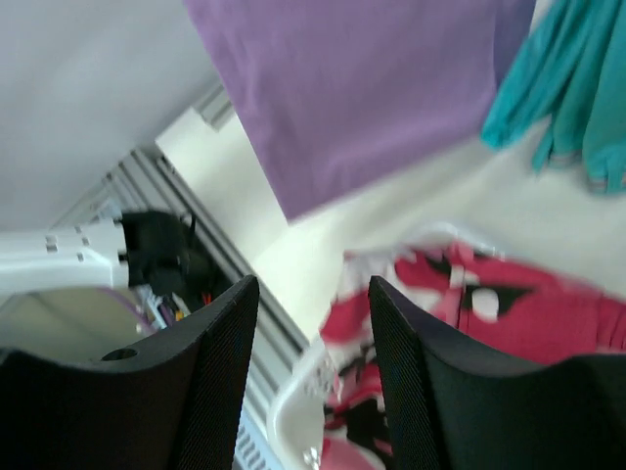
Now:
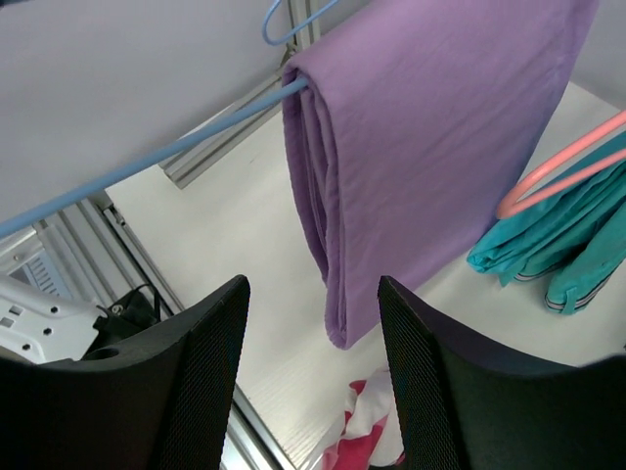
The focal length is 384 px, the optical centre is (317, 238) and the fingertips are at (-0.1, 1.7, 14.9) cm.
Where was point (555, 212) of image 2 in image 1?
[554, 52]
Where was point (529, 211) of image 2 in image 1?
[528, 54]
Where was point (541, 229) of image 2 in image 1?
[543, 77]
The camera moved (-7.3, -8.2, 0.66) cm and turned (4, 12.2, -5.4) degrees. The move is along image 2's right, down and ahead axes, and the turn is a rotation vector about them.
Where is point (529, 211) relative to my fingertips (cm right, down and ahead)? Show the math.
Same point in image 1: (528, 54)
Lens distortion: small
Corrected for the turn = (528, 54) rotated by (-4, -12.2, 5.4) degrees = (440, 115)
Disparity in y = 115 - 211 = -96 px
Pixels from centre = 115 - 238 = -123 px
Depth = (focal length · move down - pixels from centre · move ahead) / disparity = (384 · (-8.2) - (-123) · 0.66) / (-96) = (-3148.8 - (-81.18)) / (-96) = -3067.62 / (-96) = 32.0 cm
Right of the camera ≈ 17.9 cm
Down from the camera ≈ -2.3 cm
From the fingertips = (right, down, depth) - fingertips = (17.9, -2.3, 32.0) - (-0.1, 1.7, 14.9) = (18.0, -4.0, 17.1) cm
Between the fingers? no
